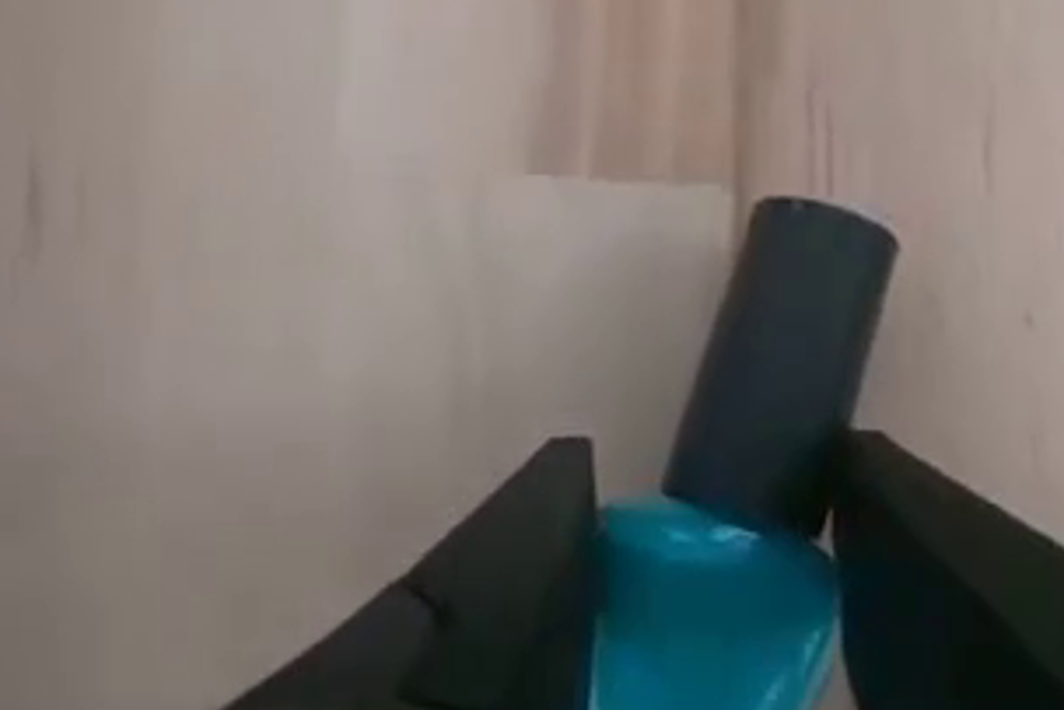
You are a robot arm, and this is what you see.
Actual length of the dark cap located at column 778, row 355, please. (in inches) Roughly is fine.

1

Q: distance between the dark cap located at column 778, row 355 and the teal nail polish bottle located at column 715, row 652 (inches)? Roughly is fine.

1

